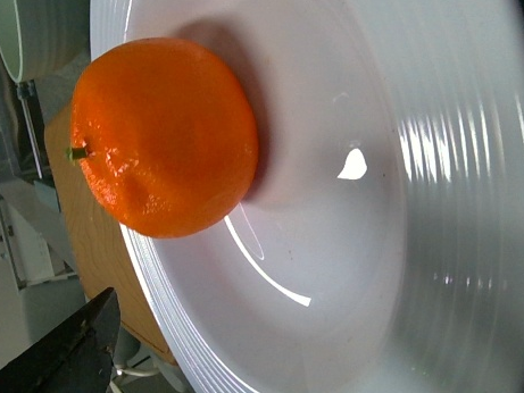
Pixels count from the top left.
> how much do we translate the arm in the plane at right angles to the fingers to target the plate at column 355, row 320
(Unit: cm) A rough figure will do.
Right: 2 centimeters, then down: 3 centimeters
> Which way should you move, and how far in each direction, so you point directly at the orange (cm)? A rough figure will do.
Left: 4 centimeters, then up: 2 centimeters
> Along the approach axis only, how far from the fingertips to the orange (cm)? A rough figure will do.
6 centimeters
